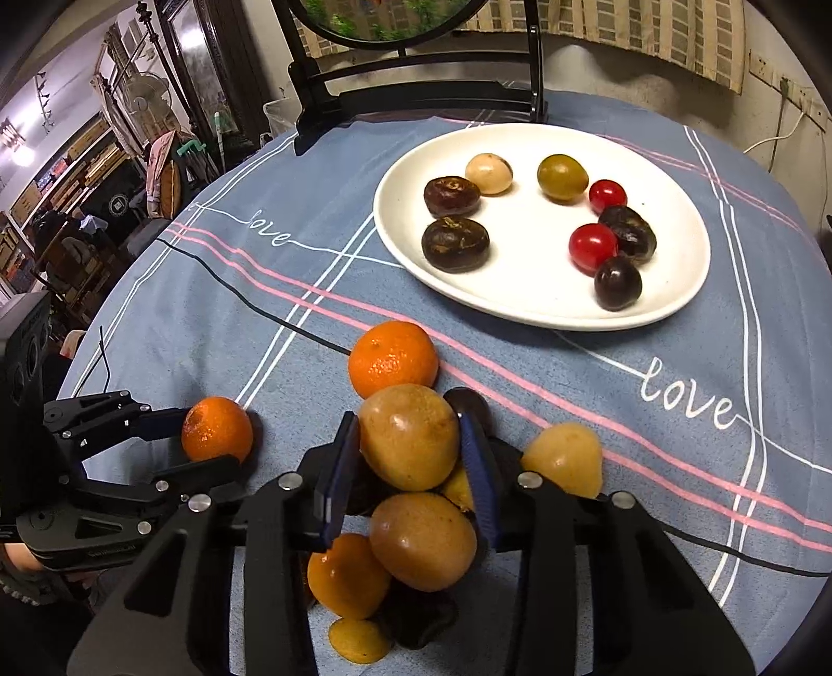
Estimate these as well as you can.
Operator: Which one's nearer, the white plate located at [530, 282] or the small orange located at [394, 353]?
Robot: The small orange
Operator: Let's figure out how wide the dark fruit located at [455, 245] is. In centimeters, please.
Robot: 4 cm
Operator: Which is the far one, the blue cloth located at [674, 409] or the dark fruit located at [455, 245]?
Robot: The dark fruit
